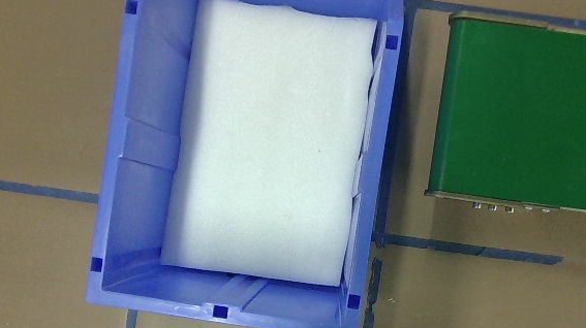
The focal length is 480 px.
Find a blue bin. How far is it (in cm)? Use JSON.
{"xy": [127, 277], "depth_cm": 38.6}
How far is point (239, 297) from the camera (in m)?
0.375
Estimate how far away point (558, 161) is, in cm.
40.6
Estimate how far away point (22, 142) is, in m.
0.490
